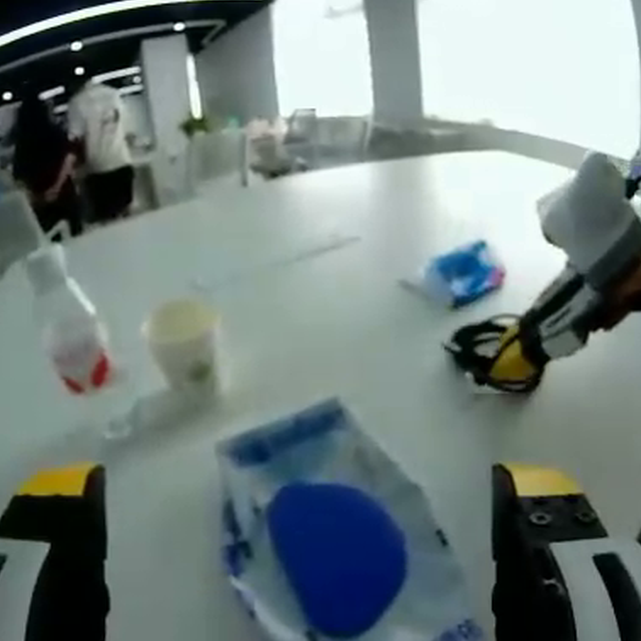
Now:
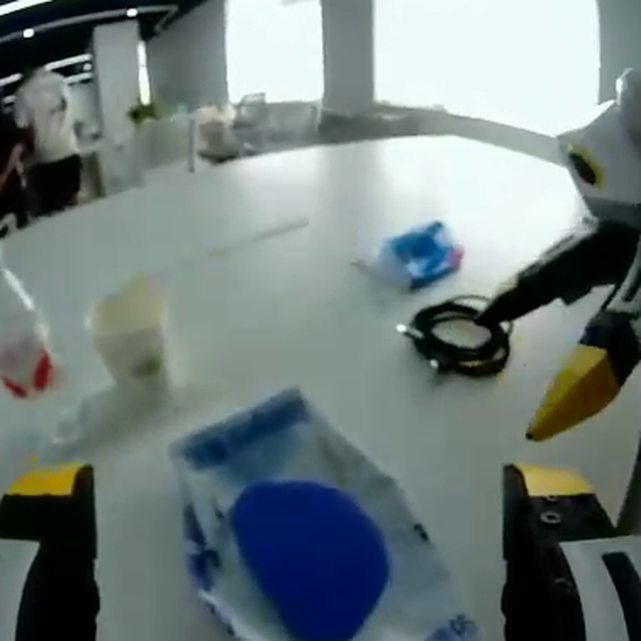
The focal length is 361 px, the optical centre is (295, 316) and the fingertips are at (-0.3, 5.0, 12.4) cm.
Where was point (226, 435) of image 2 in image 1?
[269, 438]
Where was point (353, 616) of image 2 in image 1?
[369, 612]
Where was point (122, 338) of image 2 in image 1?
[177, 345]
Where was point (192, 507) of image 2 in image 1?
[231, 502]
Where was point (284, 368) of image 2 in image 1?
[330, 378]
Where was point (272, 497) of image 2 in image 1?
[305, 497]
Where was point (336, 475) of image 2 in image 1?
[367, 480]
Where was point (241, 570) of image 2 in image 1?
[272, 562]
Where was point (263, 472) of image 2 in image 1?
[300, 473]
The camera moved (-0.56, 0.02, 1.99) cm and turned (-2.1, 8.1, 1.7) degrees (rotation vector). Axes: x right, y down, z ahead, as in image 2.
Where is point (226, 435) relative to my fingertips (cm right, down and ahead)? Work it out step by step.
Same point in image 1: (269, 438)
Lens distortion: small
Corrected for the turn = (269, 438) rotated by (2.1, -8.1, -1.7) degrees = (221, 427)
Parallax in y = 427 − 435 = -8 px, too small to triangulate
Estimated depth ≈ 22.1 cm
Right of the camera ≈ -4.5 cm
Down from the camera ≈ 7.7 cm
From the fingertips = (right, down, depth) − fingertips = (-4.5, 7.7, 22.1) − (-0.3, 5.0, 12.4) = (-4.2, 2.7, 9.7) cm
Between the fingers? no
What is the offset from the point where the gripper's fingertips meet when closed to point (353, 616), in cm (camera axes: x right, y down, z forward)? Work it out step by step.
Same point in image 1: (369, 612)
Lens distortion: too large to triangulate
Estimated depth ≈ 13.7 cm
Right of the camera ≈ 3.0 cm
Down from the camera ≈ 15.6 cm
From the fingertips = (right, down, depth) − fingertips = (3.0, 15.6, 13.7) − (-0.3, 5.0, 12.4) = (3.3, 10.6, 1.3) cm
Between the fingers? no
